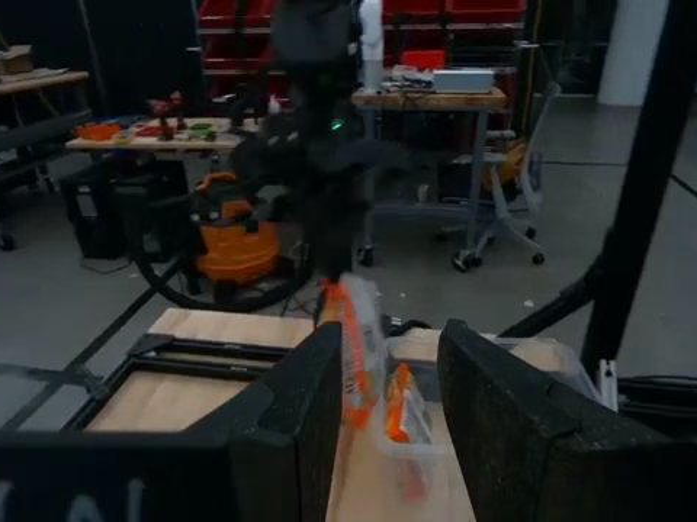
Let me know whether the point at 517,458 is farther from the camera than 0.12 meters.
no

How much is the distance from the point at 331,81 to the point at 50,129?
around 4.23 meters

Between the point at 331,81 and the point at 517,366, which is further from where the shot was taken?
the point at 331,81

Camera-to-point at 50,129 range?
around 3.76 meters

Give me the range from the camera to the point at 63,170.
around 4.54 meters

From where this photo was taken, how far away is the point at 394,55?
around 3.53 meters

Could you estimate how far the point at 132,38 is from the camera?
around 4.57 meters

